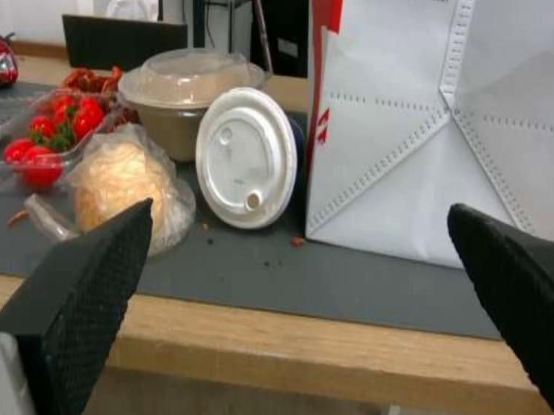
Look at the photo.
[INFO] range delta the cup at (248, 158) minus the point at (463, 356): 7 cm
[INFO] measured depth of the point at (463, 110): 27 cm
[INFO] nearest to cam (the point at (55, 118)|the point at (190, 291)): The point at (190, 291)
[INFO] the point at (114, 391) range from camera: 109 cm
[INFO] the point at (396, 392) or the point at (378, 112) farther away: The point at (378, 112)
[INFO] measured distance the cup at (248, 158) to the point at (463, 356): 19 cm
